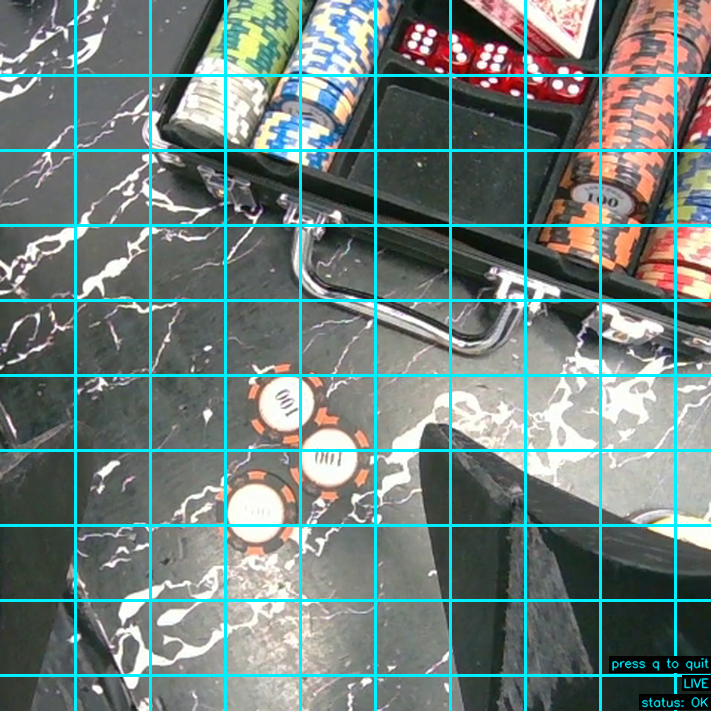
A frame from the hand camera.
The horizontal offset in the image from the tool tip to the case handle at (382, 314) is 0.057 m right.
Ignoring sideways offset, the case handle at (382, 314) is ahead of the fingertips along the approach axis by 0.137 m.
